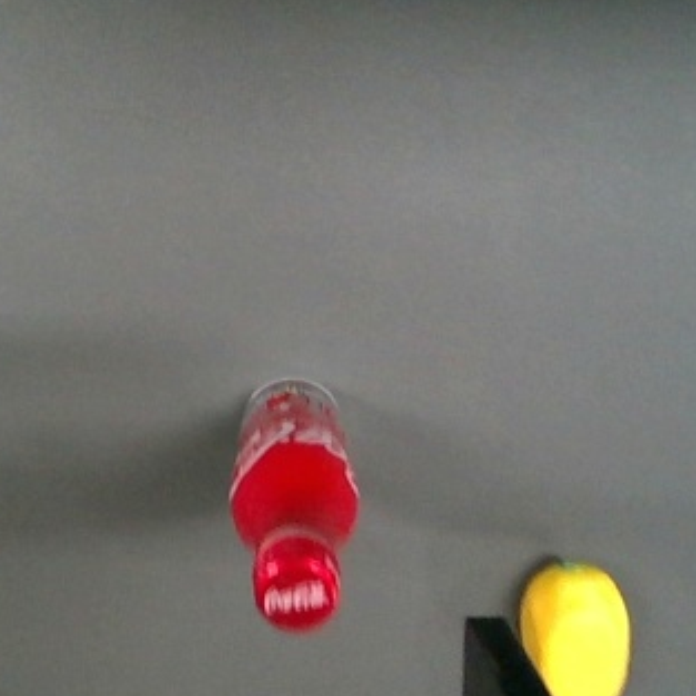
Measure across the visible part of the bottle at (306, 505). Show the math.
True span ≈ 4.8 cm
Opposite edges: (230, 505), (356, 505)
Span in the image = 356 − 230 = 126 px
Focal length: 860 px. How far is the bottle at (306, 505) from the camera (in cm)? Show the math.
Depth = focal length × true span ÷ span in the image = 860 × 4.8 ÷ 126 = 32.8 cm
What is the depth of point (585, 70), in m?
0.409
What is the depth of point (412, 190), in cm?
42.2
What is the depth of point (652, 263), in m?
0.427
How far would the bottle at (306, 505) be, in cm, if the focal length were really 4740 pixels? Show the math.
Depth = focal length × true span ÷ span in the image = 4740 × 4.8 ÷ 126 = 180.6 cm
